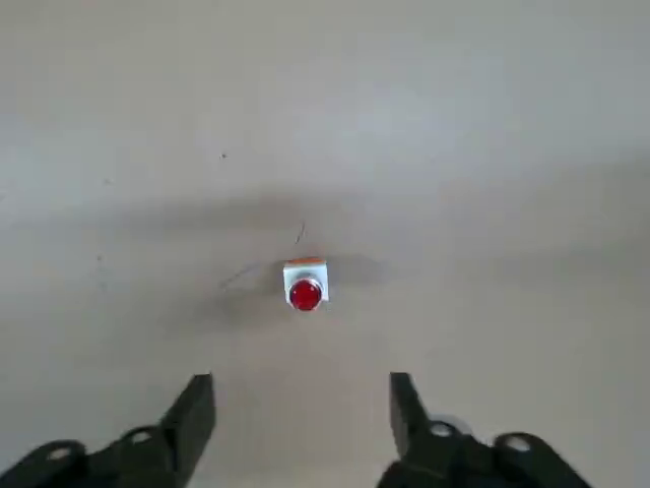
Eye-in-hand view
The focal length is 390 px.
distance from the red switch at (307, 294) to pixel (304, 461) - 23 cm.
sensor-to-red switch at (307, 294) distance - 30 cm.
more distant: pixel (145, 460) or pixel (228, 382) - Pixel (228, 382).
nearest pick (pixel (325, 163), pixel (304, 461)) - Pixel (325, 163).
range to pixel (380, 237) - 38 cm.
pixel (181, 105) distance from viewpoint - 35 cm.
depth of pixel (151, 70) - 34 cm.
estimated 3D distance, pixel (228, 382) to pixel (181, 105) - 27 cm.
